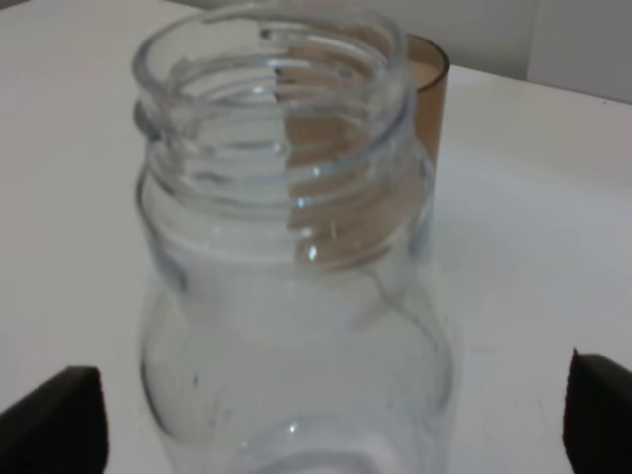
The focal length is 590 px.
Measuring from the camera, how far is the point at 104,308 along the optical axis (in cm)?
28.4

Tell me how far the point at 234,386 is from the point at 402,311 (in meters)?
0.080

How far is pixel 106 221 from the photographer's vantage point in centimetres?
34.1

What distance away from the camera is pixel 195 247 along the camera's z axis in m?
0.317

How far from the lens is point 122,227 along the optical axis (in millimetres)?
335

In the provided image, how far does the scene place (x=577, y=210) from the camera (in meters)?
0.315

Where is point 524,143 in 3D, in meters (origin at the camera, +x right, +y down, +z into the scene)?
(0.132, -0.061, 0.376)

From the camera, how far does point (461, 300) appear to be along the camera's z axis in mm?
270

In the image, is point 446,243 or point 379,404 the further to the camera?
point 446,243

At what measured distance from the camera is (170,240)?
32.4cm

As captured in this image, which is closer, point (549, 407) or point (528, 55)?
point (549, 407)

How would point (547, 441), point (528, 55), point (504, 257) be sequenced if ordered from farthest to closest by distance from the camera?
point (528, 55)
point (504, 257)
point (547, 441)

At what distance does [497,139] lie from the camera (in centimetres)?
38.2

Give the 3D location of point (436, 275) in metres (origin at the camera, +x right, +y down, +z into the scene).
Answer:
(0.059, 0.016, 0.286)

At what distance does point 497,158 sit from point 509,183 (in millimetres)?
29

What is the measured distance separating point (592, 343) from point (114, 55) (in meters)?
0.473

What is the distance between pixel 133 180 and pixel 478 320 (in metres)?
0.230

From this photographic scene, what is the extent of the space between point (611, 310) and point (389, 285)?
0.095 m

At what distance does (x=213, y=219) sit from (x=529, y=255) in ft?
0.553

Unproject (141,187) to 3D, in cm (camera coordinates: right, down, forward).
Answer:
(-10.6, -3.3, 36.7)

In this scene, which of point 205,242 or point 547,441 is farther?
point 205,242

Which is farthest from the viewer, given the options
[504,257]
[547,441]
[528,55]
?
[528,55]

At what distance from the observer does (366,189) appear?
13.77 inches
